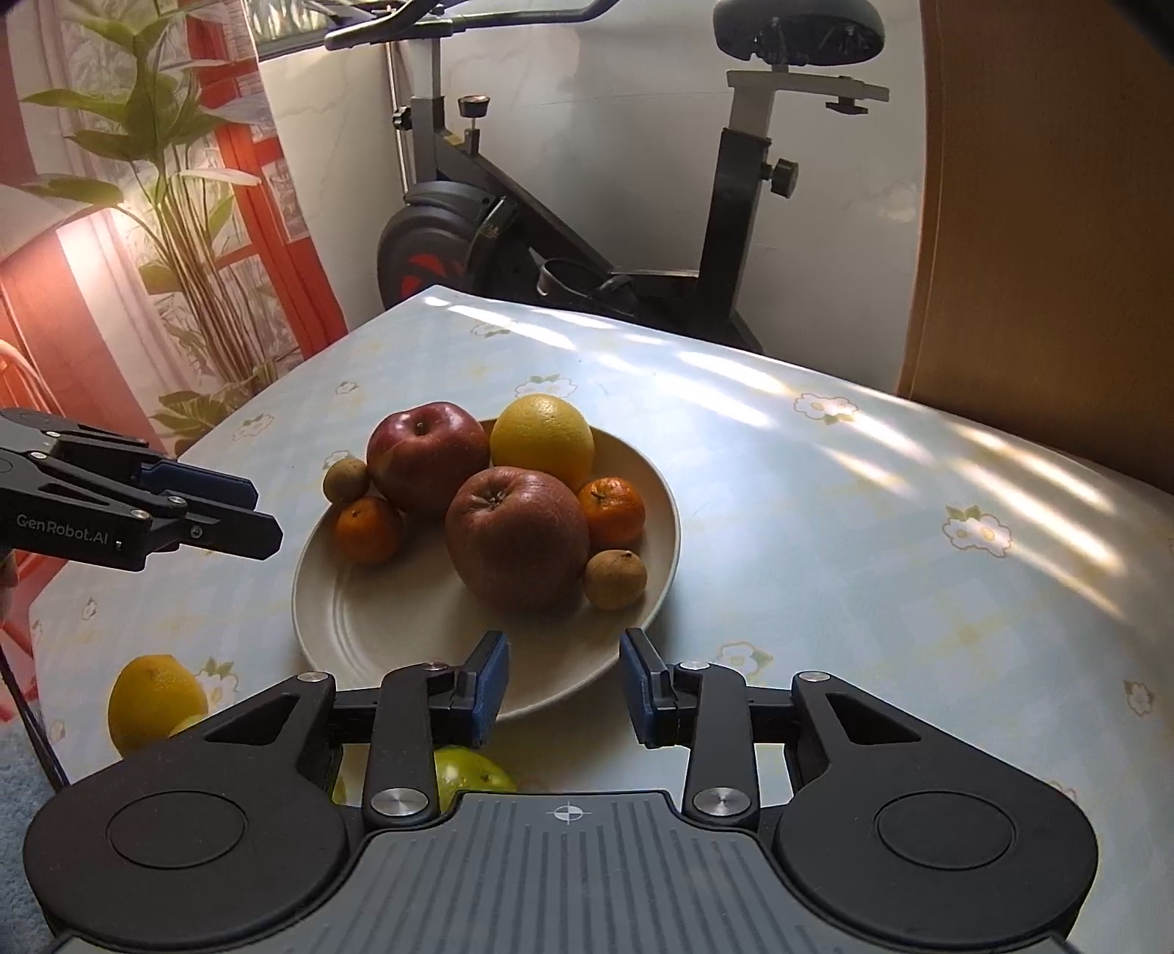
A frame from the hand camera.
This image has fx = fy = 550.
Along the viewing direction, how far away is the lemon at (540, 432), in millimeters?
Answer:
That's 274 mm.
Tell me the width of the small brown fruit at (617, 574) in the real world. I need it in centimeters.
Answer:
That'd be about 3 cm.
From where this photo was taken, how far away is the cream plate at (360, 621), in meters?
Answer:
Roughly 0.27 m from the viewpoint.
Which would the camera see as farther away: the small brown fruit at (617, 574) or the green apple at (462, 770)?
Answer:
Looks like the small brown fruit.
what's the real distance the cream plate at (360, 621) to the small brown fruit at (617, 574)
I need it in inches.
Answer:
roughly 5 in
